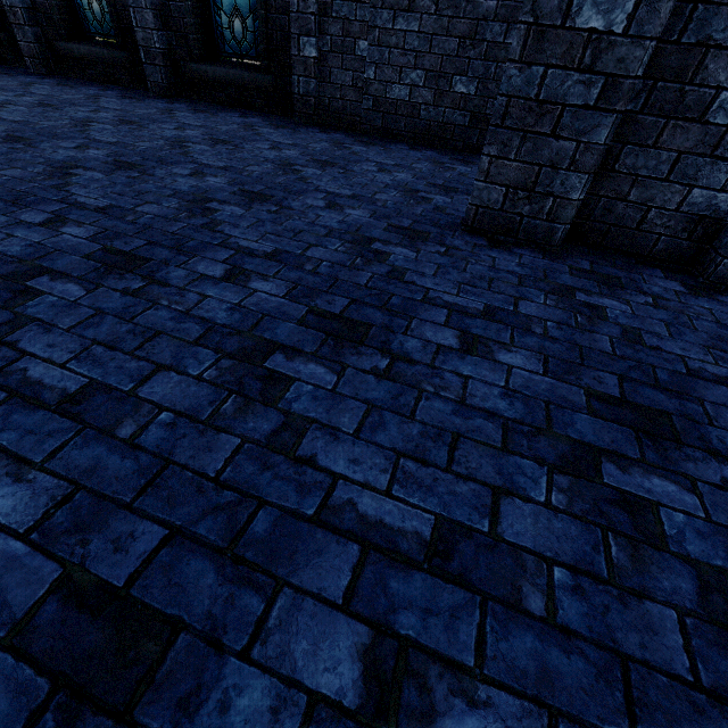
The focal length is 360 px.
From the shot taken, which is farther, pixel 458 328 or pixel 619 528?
pixel 458 328

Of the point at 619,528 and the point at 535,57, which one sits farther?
the point at 535,57

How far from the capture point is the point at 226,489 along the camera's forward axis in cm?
124

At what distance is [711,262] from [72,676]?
4.17m

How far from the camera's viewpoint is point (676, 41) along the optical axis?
2330mm

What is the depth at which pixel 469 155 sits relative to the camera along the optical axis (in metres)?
5.56

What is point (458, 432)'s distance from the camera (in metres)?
1.52

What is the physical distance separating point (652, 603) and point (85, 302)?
271cm

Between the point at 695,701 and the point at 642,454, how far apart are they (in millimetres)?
827

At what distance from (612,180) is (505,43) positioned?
11.0ft

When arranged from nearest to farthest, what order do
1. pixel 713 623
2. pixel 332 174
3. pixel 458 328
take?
pixel 713 623 → pixel 458 328 → pixel 332 174

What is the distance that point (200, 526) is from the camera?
1.14 meters

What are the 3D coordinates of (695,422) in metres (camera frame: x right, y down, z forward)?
(1.55, 0.27, 1.70)

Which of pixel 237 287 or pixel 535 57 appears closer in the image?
pixel 237 287

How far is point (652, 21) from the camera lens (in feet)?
6.98

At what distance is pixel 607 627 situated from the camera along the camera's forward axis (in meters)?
1.04

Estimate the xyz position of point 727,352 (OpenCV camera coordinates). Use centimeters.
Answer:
(217, -7, 217)

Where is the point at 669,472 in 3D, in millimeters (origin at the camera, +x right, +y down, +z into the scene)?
(1233, 439, 1470)

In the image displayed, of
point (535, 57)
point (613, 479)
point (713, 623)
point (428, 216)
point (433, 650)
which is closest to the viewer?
point (433, 650)

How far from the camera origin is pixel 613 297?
255cm

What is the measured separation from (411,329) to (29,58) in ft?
34.4

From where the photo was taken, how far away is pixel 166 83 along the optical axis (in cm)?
662

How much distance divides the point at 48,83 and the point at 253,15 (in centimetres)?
410
